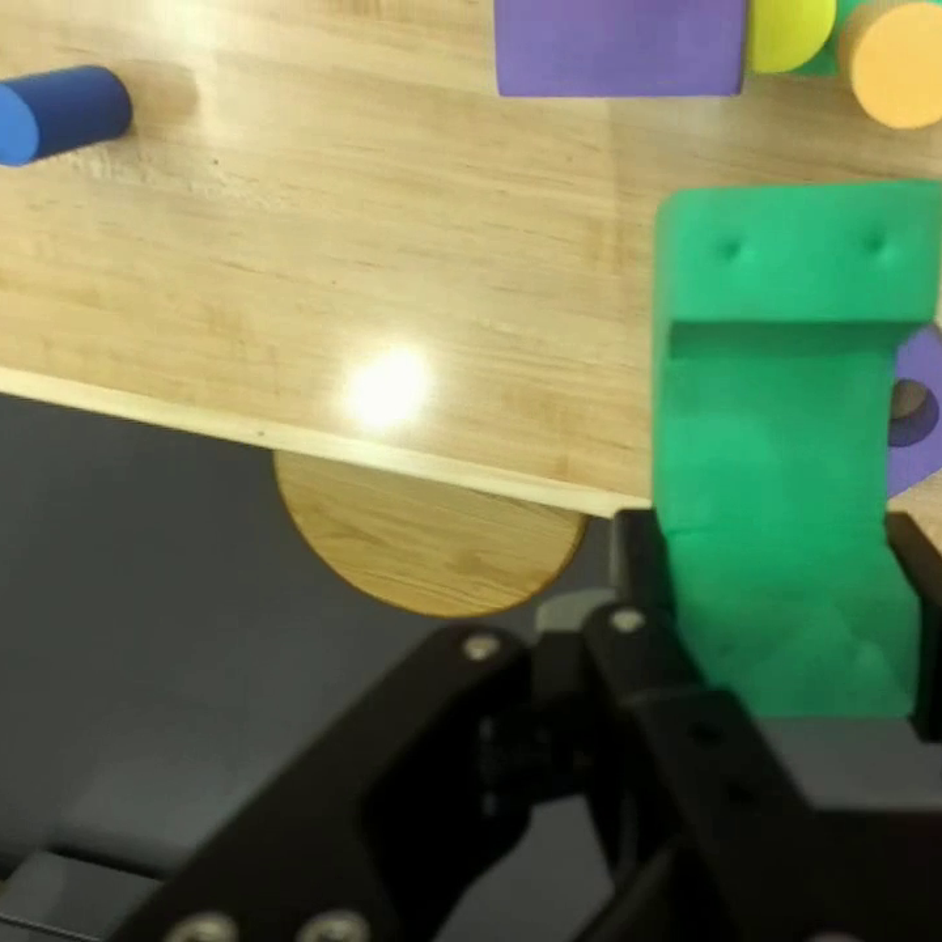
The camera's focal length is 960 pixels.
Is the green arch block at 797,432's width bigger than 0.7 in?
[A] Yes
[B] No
[A] Yes

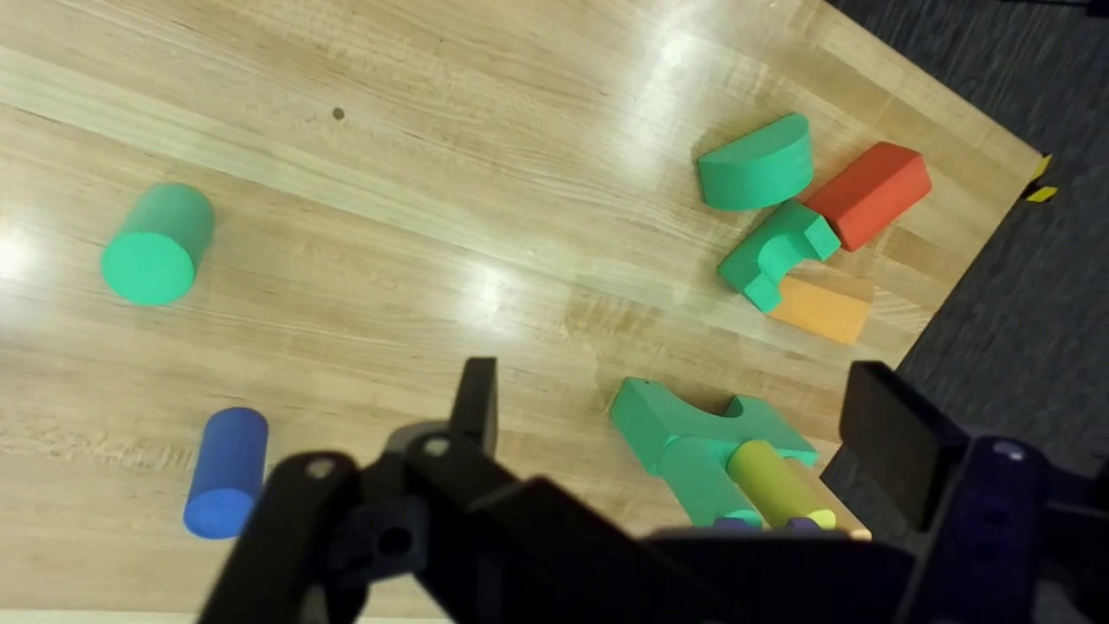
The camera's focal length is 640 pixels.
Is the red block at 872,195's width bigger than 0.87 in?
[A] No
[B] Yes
[B] Yes

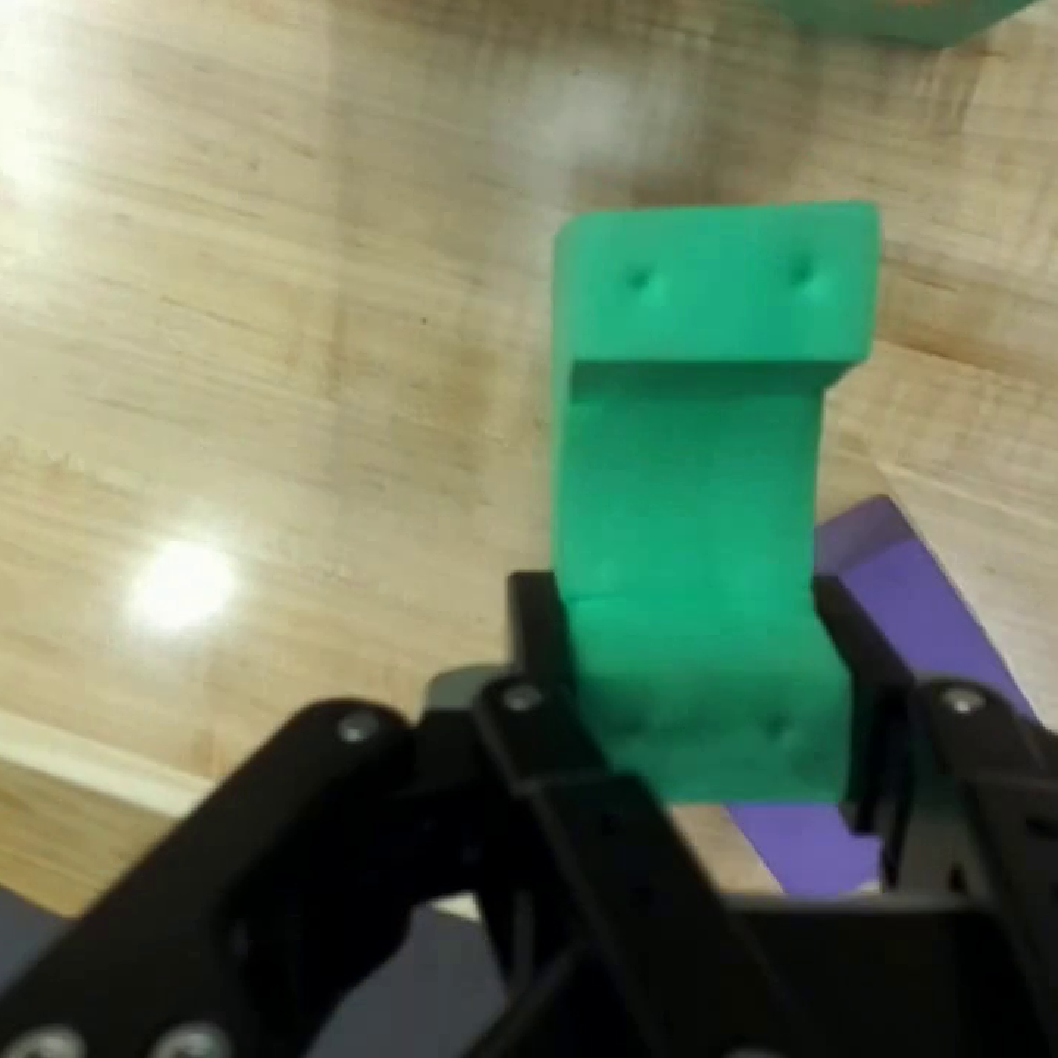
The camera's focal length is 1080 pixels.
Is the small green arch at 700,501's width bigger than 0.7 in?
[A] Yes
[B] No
[A] Yes

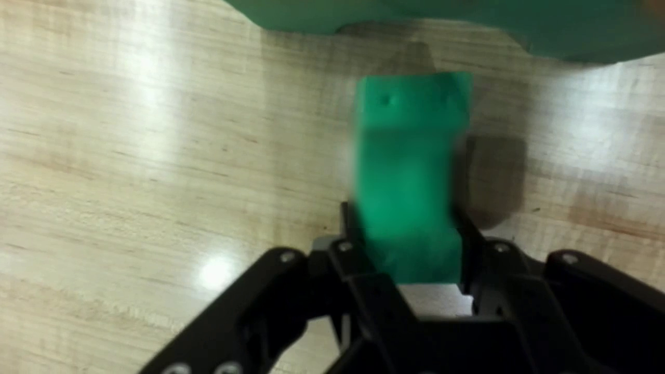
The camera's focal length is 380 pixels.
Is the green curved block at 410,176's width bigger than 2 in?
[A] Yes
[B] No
[B] No

